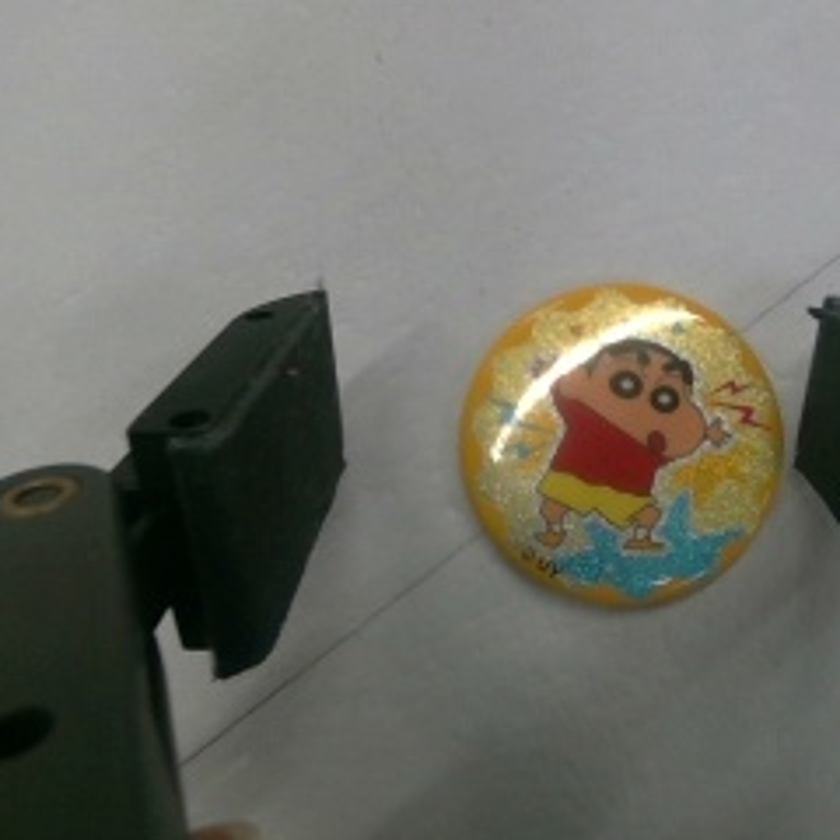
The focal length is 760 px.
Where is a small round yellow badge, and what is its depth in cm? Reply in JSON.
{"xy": [621, 432], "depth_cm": 10.1}
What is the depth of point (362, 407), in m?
0.11
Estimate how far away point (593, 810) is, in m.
0.10
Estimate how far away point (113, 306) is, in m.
0.12
